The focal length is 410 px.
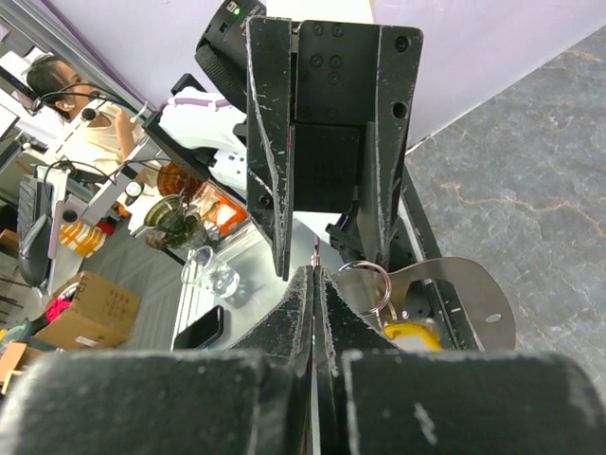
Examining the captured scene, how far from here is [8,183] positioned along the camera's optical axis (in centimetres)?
487.2

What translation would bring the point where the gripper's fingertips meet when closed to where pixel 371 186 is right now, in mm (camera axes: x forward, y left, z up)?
(35, -27, 37)

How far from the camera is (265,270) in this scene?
2.743ft

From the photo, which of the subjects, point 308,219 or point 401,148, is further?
point 308,219

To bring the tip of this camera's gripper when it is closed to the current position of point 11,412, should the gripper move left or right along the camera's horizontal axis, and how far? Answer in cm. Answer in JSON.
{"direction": "left", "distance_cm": 2.6}

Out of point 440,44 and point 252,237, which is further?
point 252,237

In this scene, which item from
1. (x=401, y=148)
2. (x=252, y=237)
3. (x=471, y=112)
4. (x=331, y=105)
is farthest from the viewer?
(x=252, y=237)

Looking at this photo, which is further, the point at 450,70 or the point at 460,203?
the point at 450,70

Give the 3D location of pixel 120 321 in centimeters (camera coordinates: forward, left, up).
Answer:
(287.8, 126.5, -65.5)

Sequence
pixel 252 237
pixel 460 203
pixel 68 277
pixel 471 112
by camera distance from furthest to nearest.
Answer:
pixel 68 277
pixel 252 237
pixel 471 112
pixel 460 203

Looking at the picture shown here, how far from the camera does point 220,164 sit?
56.0 cm

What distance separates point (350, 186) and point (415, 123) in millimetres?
621

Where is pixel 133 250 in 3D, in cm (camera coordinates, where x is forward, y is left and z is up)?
(380.1, 154.7, -21.3)

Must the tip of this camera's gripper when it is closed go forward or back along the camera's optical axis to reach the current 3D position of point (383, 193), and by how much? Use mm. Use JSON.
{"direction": "forward", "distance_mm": 24}

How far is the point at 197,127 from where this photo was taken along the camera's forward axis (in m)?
0.482

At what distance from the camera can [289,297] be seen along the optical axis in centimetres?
11.2

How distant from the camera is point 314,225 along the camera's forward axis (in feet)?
1.749

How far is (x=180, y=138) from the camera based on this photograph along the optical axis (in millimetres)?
521

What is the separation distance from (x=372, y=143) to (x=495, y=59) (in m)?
0.657

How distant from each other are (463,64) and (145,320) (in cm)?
269.3

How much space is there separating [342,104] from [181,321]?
2.724 feet

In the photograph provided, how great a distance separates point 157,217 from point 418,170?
62.0 cm

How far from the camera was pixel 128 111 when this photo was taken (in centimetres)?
72.5

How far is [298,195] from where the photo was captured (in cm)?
23.3

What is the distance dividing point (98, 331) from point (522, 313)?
2878 millimetres

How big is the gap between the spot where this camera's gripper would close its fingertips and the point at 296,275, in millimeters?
17

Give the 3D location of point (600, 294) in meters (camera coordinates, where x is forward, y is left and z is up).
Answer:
(0.417, -0.317, -0.071)
